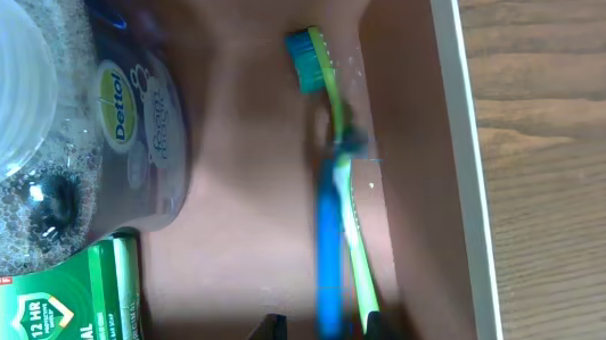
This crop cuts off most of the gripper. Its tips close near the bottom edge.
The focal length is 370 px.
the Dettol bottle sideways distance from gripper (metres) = 0.052 left
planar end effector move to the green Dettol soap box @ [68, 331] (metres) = 0.099 left; 0.041 down
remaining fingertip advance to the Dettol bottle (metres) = 0.035
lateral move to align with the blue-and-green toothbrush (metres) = 0.010 right
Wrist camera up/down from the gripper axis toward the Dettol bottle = up
